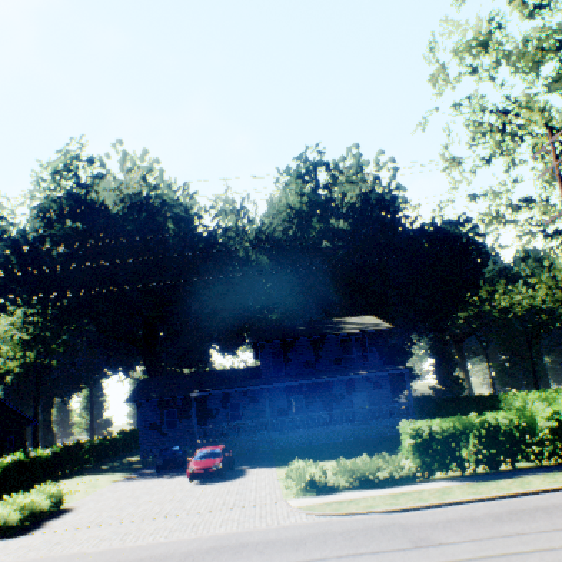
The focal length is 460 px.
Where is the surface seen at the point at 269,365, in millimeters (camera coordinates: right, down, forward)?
(-899, 6964, 36205)

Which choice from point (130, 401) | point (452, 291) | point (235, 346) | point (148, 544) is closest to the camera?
point (148, 544)

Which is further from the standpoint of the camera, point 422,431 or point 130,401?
point 130,401

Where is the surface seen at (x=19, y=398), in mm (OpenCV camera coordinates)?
(-42634, 19461, 73108)

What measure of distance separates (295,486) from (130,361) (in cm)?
5172

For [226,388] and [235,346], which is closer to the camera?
[226,388]

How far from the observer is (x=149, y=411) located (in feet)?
114

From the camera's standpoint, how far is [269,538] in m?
11.4

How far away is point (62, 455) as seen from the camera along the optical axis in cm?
3546

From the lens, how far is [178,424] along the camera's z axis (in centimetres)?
3463

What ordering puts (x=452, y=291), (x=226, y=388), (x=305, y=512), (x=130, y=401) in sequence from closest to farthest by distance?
(x=305, y=512) < (x=226, y=388) < (x=130, y=401) < (x=452, y=291)

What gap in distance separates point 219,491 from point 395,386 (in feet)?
119

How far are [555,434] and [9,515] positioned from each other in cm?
2083

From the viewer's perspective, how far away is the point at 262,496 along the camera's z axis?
17.3m

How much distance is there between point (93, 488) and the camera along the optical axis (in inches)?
1005

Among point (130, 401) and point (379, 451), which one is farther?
point (130, 401)

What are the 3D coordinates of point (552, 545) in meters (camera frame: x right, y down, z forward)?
(5.61, 5.47, 8.70)

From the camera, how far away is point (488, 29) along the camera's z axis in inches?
863

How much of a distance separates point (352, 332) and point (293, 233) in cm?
2740

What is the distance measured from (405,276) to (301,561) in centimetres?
5363

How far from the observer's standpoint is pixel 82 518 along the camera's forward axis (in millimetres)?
17100

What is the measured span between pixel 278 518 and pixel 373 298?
44.2 m

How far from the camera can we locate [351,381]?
36.1 metres
